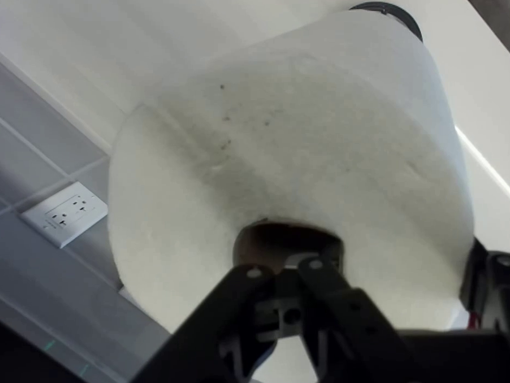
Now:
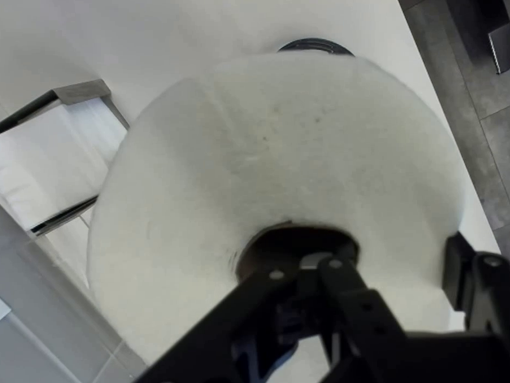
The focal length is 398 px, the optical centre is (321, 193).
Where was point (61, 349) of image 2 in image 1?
hidden
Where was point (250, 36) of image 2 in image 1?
[309, 23]
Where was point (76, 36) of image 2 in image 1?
[184, 66]
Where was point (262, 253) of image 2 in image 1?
moved
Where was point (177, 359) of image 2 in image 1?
on the gripper
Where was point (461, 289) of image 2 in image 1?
on the gripper
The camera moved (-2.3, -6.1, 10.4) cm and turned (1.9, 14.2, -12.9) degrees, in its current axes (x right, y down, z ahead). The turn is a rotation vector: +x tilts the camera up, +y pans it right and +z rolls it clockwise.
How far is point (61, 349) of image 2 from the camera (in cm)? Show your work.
In image 1: hidden, so can't triangulate
Depth ≈ 56.1 cm
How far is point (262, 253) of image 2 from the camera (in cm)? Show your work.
In image 1: it moved, so can't triangulate
Depth ≈ 14.6 cm
